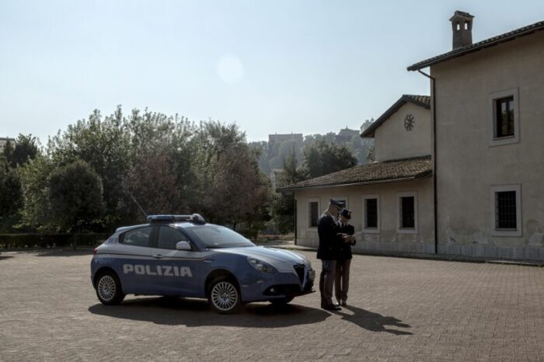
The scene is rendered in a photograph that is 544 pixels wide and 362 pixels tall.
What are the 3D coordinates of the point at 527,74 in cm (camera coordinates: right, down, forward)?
(958, -401, 2202)

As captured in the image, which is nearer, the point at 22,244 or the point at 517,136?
the point at 517,136

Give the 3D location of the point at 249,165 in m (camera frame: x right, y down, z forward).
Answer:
(-1.94, -1.33, 51.38)

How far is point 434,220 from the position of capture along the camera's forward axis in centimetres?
2577

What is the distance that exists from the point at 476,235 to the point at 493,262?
285 cm

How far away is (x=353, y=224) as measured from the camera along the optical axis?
3083 cm

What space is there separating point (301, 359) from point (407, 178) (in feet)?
67.1

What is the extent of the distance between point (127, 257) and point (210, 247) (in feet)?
5.71

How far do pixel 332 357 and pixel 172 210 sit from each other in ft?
124

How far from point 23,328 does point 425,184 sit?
21006 mm

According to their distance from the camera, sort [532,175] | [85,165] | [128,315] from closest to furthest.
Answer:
[128,315] < [532,175] < [85,165]

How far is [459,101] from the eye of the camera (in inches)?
978

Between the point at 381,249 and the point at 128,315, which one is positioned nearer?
the point at 128,315

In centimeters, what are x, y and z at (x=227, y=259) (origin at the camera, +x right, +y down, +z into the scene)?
(-73, 130, 964)

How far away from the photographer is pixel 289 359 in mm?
6387

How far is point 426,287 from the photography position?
12984mm

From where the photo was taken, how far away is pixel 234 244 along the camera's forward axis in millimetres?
10469

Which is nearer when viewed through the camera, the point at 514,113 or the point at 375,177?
the point at 514,113

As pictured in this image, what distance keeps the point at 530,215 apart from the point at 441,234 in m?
4.55

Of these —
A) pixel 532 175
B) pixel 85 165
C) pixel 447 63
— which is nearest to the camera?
pixel 532 175

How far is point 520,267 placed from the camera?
19.1m

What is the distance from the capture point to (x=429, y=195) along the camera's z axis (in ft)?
86.1

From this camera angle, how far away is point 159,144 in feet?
146
